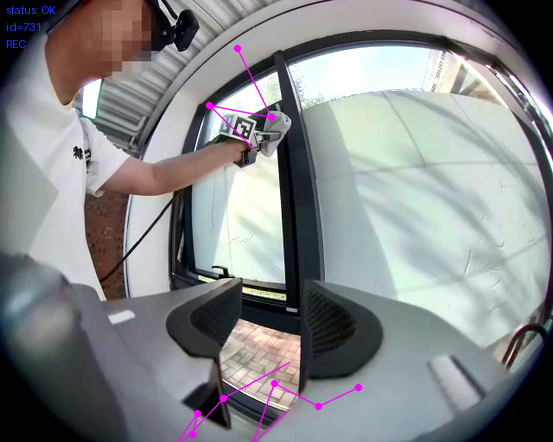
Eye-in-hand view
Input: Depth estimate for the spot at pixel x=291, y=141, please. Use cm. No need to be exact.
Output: Approximately 39 cm.
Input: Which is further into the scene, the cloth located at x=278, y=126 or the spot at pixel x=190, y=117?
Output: The spot at pixel x=190, y=117 is deeper.
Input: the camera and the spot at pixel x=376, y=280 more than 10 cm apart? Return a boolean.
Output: true
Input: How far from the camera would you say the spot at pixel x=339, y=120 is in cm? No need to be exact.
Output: The camera is 42 cm from the spot at pixel x=339, y=120.
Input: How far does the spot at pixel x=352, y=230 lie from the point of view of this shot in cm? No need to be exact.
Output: The depth is 38 cm.
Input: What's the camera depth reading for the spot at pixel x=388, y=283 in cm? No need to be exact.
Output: Approximately 30 cm.
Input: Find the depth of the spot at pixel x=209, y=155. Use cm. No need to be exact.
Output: Around 32 cm.
